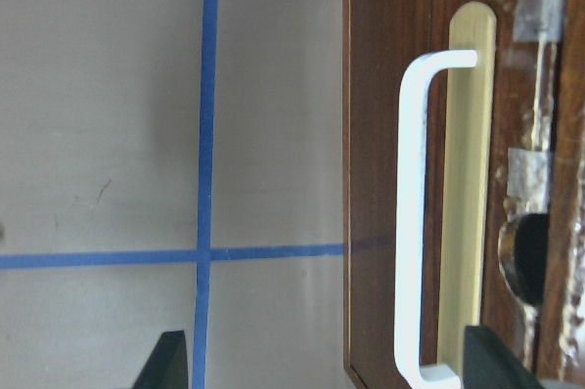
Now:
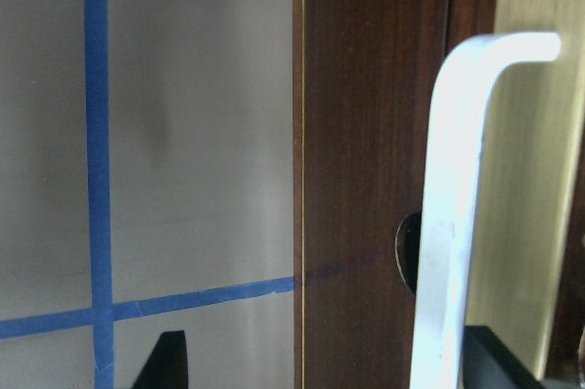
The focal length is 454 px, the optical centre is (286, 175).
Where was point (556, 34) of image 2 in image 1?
[474, 51]
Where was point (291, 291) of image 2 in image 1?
[340, 255]
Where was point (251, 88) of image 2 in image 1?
[312, 97]
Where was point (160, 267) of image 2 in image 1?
[244, 225]
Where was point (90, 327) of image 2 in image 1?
[194, 264]
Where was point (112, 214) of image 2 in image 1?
[212, 183]
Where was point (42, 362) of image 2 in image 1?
[162, 284]
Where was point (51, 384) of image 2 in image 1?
[167, 302]
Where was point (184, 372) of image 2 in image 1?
on the gripper
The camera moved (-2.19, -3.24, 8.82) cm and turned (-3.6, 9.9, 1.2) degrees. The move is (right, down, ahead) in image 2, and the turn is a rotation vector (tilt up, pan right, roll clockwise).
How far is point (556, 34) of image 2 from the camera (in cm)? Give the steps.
Same point in image 1: (474, 51)
Lens distortion: small
Without the rotation = (474, 51) rotated by (3.6, -9.9, -1.2) degrees = (387, 24)
Disparity in x = 387 - 556 = -169 px
Pixels from centre = 387 - 286 = 101 px
Depth = (focal length * move right - pixels from centre * move ahead) / disparity = (454 * (-2.19) - 101 * 8.82) / (-169) = (-994.26 - 890.82) / (-169) = -1885.08 / (-169) = 11.2 cm
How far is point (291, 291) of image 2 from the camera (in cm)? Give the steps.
Same point in image 1: (340, 255)
Lens distortion: small
Without the rotation = (340, 255) rotated by (3.6, -9.9, -1.2) degrees = (262, 225)
Disparity in y = 225 - 291 = -66 px
Pixels from centre = 225 - 175 = 50 px
Depth = (focal length * move down - pixels from centre * move ahead) / disparity = (454 * (-3.24) - 50 * 8.82) / (-66) = (-1470.96 - 441) / (-66) = -1911.96 / (-66) = 29.0 cm
